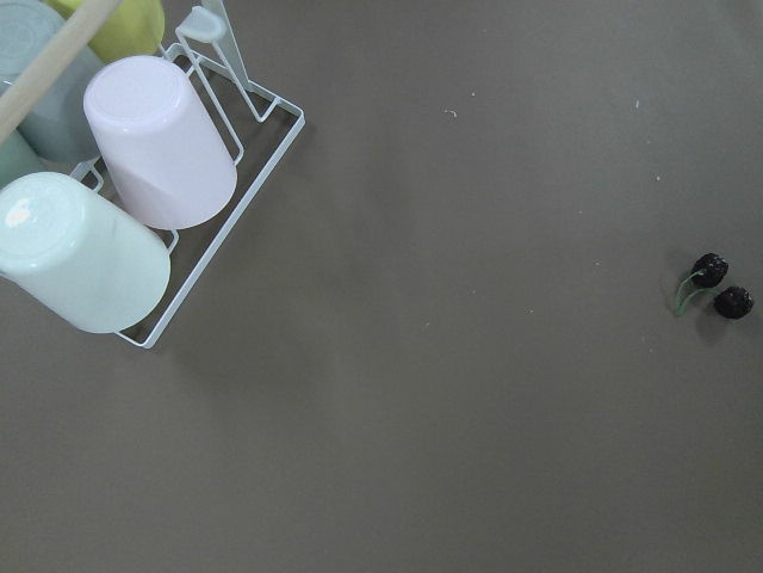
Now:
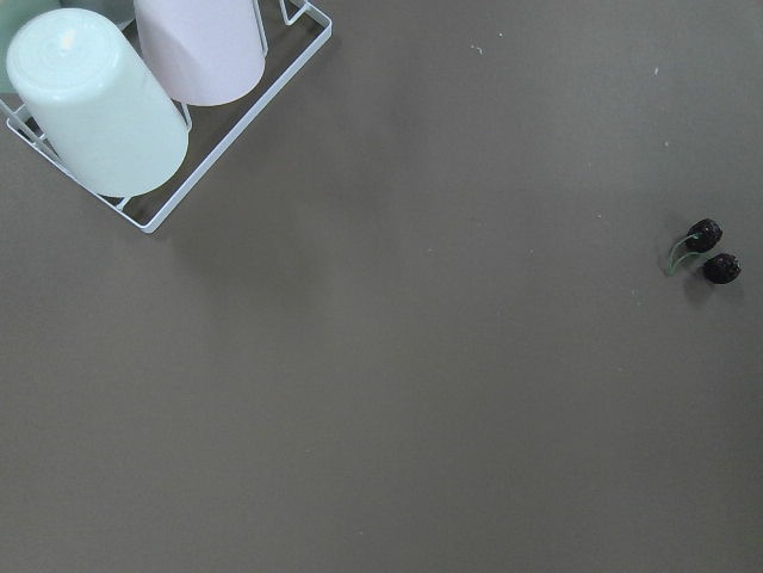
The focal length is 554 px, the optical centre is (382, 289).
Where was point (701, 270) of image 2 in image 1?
[712, 306]
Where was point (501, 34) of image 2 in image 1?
[473, 93]
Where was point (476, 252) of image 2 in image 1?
[474, 320]
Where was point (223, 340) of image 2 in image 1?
[232, 446]
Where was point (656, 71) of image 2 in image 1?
[637, 103]
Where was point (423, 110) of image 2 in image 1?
[404, 183]
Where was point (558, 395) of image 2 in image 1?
[578, 458]
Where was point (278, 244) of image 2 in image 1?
[275, 340]
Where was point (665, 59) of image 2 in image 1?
[645, 91]
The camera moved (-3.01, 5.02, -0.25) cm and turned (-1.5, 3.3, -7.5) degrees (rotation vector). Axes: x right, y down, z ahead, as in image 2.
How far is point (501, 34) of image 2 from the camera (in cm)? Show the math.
Match in image 1: (473, 93)
Lens distortion: small
Corrected for the turn = (473, 93) rotated by (1.5, -3.3, 7.5) degrees = (467, 90)
Shift in y = 90 − 34 = 56 px
Pixels from centre = 90 − 289 = -199 px
Depth = (focal length × move down − pixels from centre × move ahead) ÷ shift = (554 × 5.02 − (-199) × (-0.25)) ÷ 56 = (2781.08 − 49.75) ÷ 56 = 2731.33 ÷ 56 = 48.8 cm
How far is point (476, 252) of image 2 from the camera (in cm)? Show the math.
Match in image 1: (474, 320)
Lens distortion: small
Corrected for the turn = (474, 320) rotated by (1.5, -3.3, 7.5) degrees = (438, 315)
Shift in y = 315 − 252 = 63 px
Pixels from centre = 315 − 289 = 26 px
Depth = (focal length × move down − pixels from centre × move ahead) ÷ shift = (554 × 5.02 − 26 × (-0.25)) ÷ 63 = (2781.08 − (-6.5)) ÷ 63 = 2787.58 ÷ 63 = 44.2 cm
